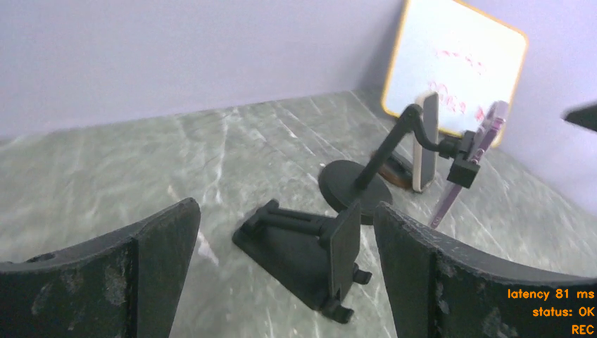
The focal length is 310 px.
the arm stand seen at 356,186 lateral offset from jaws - 8.7 centimetres right
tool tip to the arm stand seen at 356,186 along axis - 17.2 centimetres
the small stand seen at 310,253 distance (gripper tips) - 19.4 centimetres
